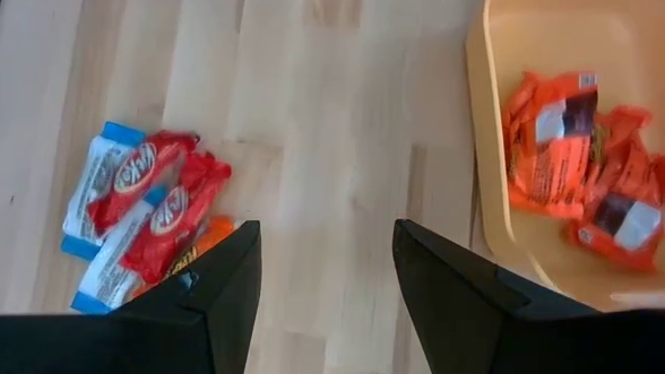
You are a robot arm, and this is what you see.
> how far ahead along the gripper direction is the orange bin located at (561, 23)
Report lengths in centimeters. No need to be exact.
18 centimeters
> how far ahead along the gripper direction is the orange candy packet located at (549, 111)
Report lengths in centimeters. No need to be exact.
12 centimeters
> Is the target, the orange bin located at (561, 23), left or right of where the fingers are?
right
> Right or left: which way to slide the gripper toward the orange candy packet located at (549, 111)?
right
